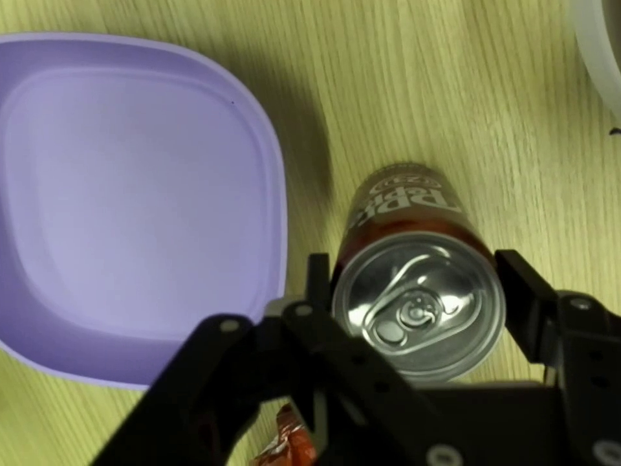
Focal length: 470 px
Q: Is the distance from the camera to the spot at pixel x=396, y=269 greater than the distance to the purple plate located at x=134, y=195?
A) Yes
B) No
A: B)
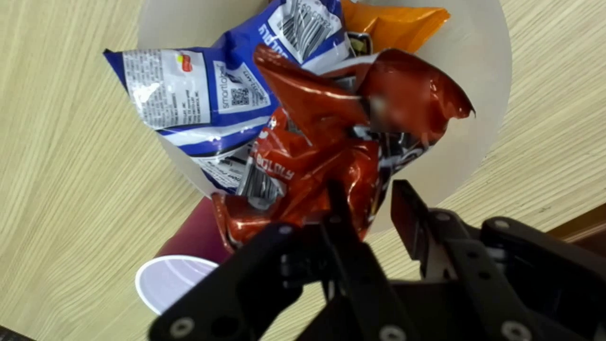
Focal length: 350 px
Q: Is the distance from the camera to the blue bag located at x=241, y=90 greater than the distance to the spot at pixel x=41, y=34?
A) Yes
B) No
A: B)
